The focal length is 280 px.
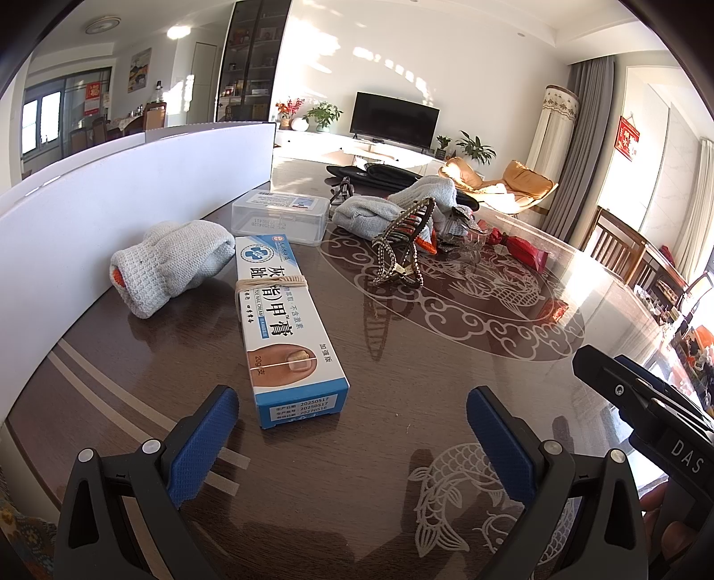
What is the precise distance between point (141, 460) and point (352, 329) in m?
0.16

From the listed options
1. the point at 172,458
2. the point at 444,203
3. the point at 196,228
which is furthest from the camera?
the point at 444,203

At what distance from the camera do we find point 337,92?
2.39 metres

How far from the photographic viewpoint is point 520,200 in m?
1.69

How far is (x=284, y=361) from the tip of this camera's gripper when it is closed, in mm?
35

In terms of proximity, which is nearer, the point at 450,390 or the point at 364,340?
the point at 450,390

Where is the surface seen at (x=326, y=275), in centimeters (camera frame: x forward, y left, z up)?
(24.7, 2.1, 3.1)

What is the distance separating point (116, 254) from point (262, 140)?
30.1 centimetres

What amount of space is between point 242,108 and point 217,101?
0.43 metres

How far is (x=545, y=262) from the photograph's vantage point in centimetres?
35.3

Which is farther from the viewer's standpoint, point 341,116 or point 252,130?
point 341,116

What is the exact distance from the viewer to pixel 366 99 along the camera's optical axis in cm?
234.4

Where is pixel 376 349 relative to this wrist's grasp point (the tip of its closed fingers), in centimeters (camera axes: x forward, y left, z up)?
(5.7, -1.8, 0.8)

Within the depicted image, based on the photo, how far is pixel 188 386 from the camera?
138mm

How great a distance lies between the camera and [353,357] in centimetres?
17.9

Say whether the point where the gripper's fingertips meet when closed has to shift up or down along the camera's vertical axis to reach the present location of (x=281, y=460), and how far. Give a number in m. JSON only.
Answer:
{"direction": "down", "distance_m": 0.039}

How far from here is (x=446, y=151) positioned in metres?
2.50

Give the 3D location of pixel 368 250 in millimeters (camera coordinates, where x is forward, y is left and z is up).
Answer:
(295, -20, 64)

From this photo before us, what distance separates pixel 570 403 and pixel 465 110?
3175 mm

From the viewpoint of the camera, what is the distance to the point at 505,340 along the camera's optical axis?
0.22 metres

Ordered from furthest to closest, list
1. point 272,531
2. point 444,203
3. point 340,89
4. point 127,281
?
point 340,89 → point 444,203 → point 127,281 → point 272,531

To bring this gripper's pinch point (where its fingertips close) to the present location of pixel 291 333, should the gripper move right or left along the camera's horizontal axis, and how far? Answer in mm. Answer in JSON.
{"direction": "left", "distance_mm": 32}

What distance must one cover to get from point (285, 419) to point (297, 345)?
0.04 meters

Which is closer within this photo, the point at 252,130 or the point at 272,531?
the point at 272,531

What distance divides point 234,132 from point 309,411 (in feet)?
1.06

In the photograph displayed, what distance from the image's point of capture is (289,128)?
2.66 m

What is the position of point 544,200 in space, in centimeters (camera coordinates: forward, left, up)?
(212.9, -196.3, 110.6)
